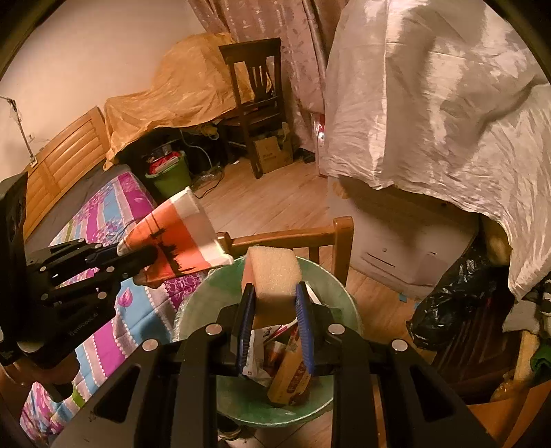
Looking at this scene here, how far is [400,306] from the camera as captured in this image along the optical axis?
2.303ft

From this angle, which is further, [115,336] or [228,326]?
[115,336]

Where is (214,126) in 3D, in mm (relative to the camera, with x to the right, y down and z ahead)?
(-464, -821, 1427)

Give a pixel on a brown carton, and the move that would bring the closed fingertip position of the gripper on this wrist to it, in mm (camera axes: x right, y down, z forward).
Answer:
(291,376), offset (23, 178, 139)

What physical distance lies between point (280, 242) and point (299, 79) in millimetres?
1026

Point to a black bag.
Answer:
[451,300]

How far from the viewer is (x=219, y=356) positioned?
0.07m

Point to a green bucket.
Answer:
(170, 176)

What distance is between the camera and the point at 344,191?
24.67 inches

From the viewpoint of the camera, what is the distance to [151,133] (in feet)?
4.07

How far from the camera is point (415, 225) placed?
510 millimetres

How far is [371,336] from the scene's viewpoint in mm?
660

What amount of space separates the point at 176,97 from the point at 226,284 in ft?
5.18

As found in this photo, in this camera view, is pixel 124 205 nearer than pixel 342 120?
No

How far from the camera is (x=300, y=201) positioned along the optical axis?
1247 millimetres

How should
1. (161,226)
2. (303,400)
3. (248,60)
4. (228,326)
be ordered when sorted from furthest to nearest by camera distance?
(248,60) > (303,400) > (161,226) > (228,326)

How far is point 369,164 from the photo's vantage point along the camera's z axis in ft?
1.06

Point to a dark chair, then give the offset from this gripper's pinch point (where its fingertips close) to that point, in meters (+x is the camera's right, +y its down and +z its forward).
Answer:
(257,103), offset (-0.121, -0.894, 1.073)

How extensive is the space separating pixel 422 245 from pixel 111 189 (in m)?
1.35

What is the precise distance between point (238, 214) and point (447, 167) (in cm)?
111.6

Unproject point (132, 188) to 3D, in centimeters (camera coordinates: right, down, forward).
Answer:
(-60.0, -19.1, 72.6)
